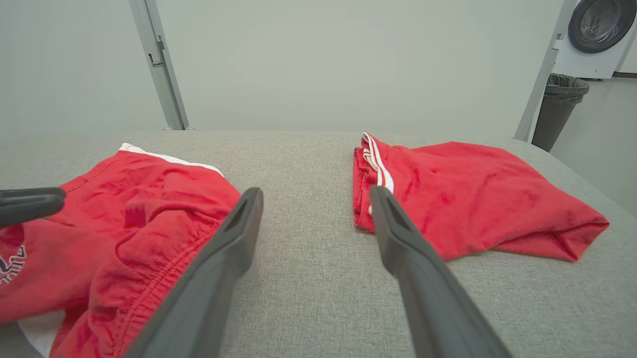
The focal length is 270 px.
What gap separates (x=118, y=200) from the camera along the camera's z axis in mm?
270

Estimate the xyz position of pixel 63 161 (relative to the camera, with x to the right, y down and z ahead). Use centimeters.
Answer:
(-37.2, -2.6, 37.1)

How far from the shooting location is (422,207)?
248mm

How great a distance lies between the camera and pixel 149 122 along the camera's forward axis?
0.782 metres

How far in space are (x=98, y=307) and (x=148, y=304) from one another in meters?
0.025

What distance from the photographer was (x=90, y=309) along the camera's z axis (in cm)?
12.9

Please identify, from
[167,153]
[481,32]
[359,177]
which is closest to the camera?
[359,177]

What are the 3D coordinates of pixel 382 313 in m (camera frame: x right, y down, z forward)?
(0.044, 0.093, 0.190)

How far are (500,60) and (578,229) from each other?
0.534 meters

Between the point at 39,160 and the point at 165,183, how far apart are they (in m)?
0.317

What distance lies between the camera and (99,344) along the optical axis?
129 mm

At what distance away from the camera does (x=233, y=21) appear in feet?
2.031

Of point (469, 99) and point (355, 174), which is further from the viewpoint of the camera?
point (469, 99)

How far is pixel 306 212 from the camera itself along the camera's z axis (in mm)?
264

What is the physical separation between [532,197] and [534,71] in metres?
0.543

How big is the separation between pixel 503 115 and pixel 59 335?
85.6cm

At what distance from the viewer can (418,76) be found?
64.7cm

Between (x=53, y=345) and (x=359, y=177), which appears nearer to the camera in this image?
(x=53, y=345)

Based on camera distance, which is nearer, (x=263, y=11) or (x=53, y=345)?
(x=53, y=345)

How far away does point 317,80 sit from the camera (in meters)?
0.675

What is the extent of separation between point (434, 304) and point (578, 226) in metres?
0.248

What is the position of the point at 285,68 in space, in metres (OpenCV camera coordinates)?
(-0.081, -0.275, 0.667)

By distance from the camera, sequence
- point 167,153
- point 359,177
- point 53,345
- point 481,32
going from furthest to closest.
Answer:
1. point 481,32
2. point 167,153
3. point 359,177
4. point 53,345
